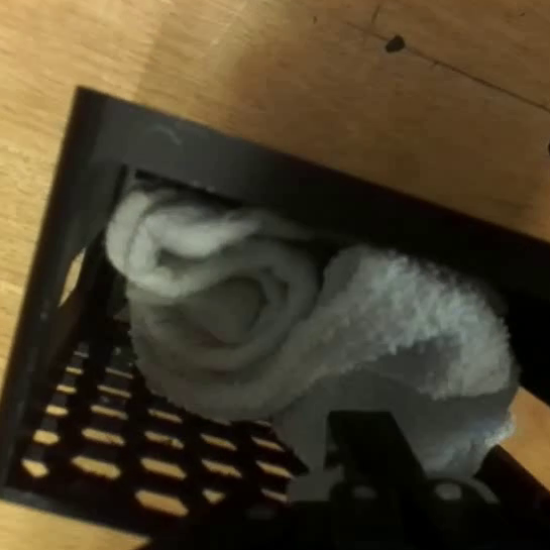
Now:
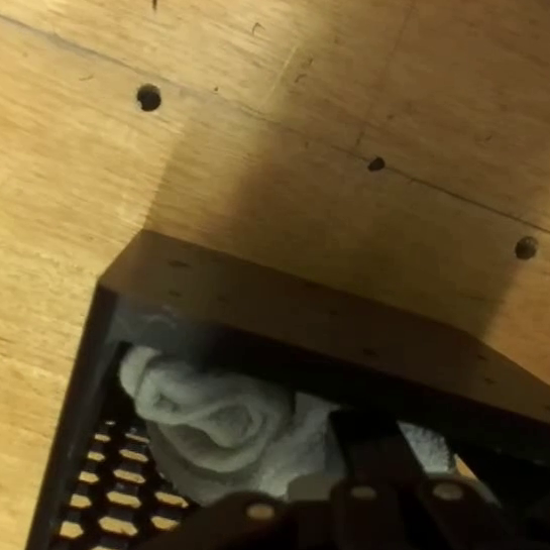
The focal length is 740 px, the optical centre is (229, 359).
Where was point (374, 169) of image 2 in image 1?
[393, 49]
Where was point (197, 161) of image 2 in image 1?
[189, 38]
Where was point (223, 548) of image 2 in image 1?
on the gripper
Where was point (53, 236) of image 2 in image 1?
[23, 125]
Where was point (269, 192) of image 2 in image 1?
[273, 75]
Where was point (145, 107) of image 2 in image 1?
out of view
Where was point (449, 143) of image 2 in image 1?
[478, 20]
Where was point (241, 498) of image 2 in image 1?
on the gripper
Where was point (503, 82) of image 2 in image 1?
out of view
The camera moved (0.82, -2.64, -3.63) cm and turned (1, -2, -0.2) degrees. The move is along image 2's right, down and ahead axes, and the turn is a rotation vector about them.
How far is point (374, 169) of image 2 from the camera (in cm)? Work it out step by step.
Match in image 1: (393, 49)
Lens distortion: small
Corrected for the turn = (393, 49) rotated by (-1, 2, 0.2) degrees = (420, 62)
Parallax in y = 62 - 169 = -107 px
Pixels from centre = 62 - 359 = -297 px
Depth = (focal length * move down - pixels from centre * move ahead) / parallax = (740 * (-2.64) - (-297) * (-3.63)) / (-107) = (-1953.6 - 1078.11) / (-107) = -3031.71 / (-107) = 28.3 cm
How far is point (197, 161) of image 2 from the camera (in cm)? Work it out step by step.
Match in image 1: (189, 38)
Lens distortion: small
Corrected for the turn = (189, 38) rotated by (-1, 2, 0.2) degrees = (216, 54)
Parallax in y = 54 - 161 = -107 px
Pixels from centre = 54 - 359 = -305 px
Depth = (focal length * move down - pixels from centre * move ahead) / parallax = (740 * (-2.64) - (-305) * (-3.63)) / (-107) = (-1953.6 - 1107.15) / (-107) = -3060.75 / (-107) = 28.6 cm
